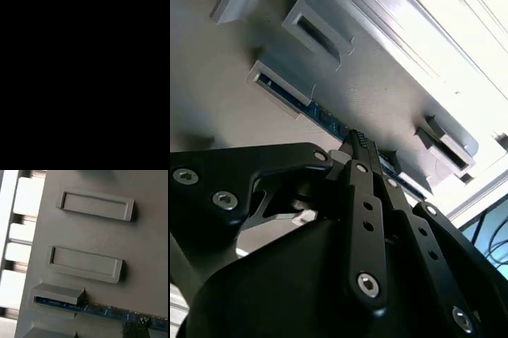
The camera's distance to the spot at (163, 202) comes out to 18.9 centimeters.
The estimated depth of the low grey bracket at (60, 294) from the camera is 18.4 centimeters.
The straight-line distance between the spot at (18, 333) and the low grey bracket at (60, 294) is 6.0 centimeters.
